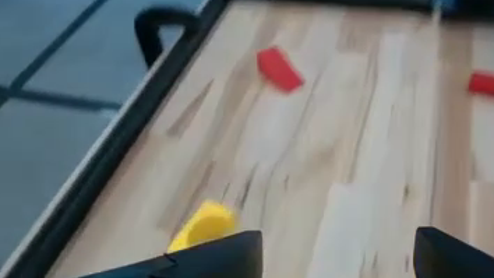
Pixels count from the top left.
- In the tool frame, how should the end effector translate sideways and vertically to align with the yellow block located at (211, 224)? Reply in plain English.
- To line the gripper up with the yellow block located at (211, 224) in its own frame, it should move 0.086 m left and 0.128 m down.
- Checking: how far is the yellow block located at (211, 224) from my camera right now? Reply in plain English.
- Measured from the camera, the yellow block located at (211, 224) is 0.405 m away.
